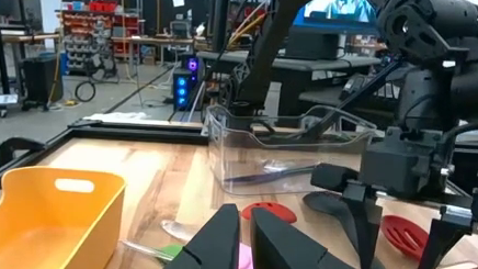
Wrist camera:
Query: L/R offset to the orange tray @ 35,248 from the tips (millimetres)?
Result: 210 to the left
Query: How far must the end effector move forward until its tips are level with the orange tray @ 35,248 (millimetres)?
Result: 242
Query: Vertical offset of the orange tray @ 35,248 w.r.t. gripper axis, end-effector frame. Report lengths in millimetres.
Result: 177 down
